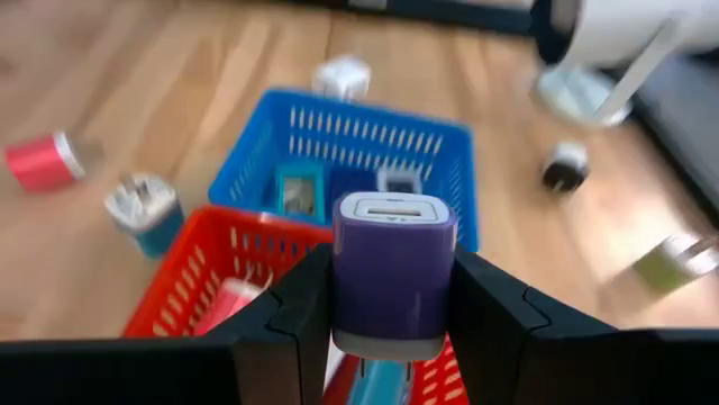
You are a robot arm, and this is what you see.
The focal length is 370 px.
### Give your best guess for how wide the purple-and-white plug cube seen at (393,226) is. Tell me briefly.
I'd say 0.027m.

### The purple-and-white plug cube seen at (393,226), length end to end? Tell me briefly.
Roughly 0.041m at its longest.

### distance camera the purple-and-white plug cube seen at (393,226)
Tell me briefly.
0.083m, roughly.

